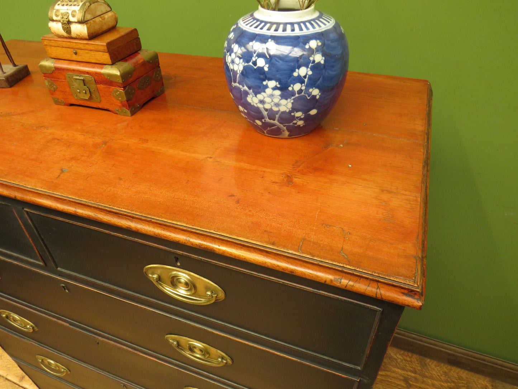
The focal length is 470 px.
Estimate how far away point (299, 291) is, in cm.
58.9
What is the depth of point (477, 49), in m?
0.873
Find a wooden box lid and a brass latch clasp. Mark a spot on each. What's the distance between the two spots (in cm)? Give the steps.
Wooden box lid: at (104, 71), depth ≈ 73.9 cm
Brass latch clasp: at (83, 87), depth ≈ 76.4 cm
Difference across the image ≈ 4.5 cm
Depth difference = 76.4 - 73.9 = 2.5 cm
Straight-line distance = sqrt(difference across the image^2 + depth difference^2) = sqrt(4.5^2 + 2.5^2) = 5.1 cm
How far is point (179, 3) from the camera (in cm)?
105.3
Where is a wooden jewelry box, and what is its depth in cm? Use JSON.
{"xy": [105, 82], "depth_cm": 75.0}
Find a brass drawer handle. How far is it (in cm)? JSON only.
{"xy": [184, 285], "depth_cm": 66.3}
